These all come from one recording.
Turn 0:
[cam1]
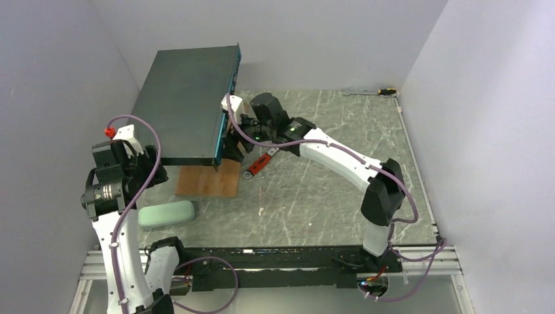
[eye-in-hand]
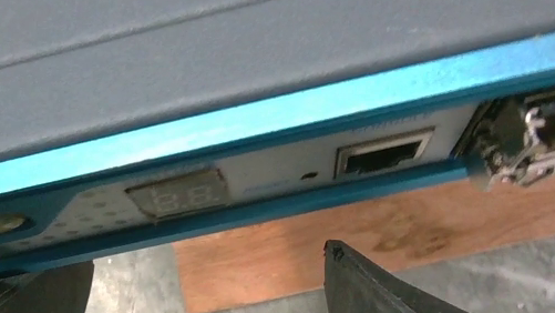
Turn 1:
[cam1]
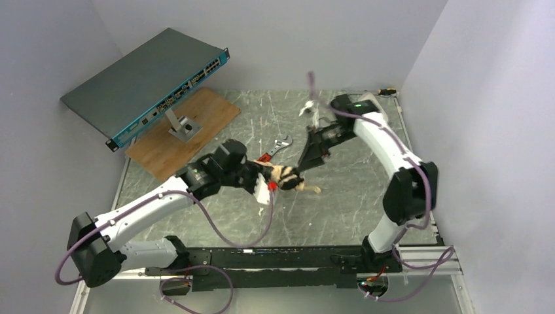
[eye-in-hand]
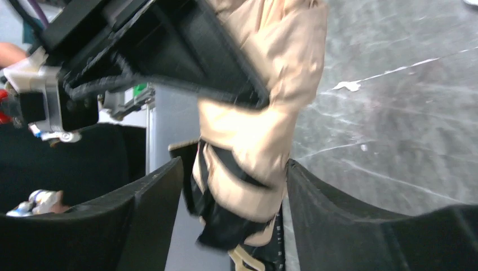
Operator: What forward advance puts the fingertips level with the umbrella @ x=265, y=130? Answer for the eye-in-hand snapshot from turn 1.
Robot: 6mm
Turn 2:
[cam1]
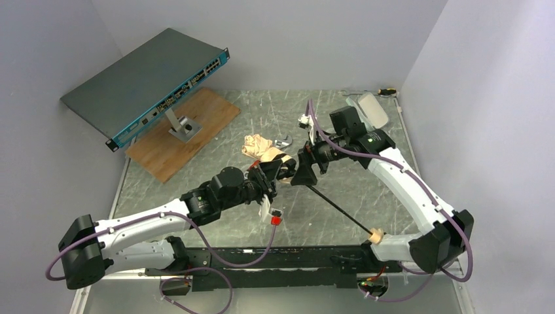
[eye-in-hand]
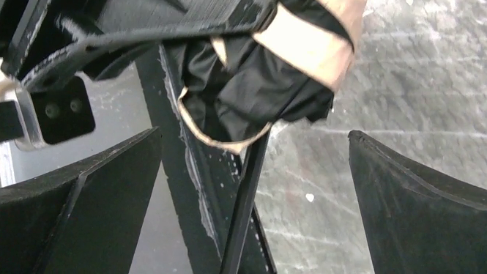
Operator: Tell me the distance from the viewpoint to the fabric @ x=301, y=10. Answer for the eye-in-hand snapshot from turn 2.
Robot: 116mm
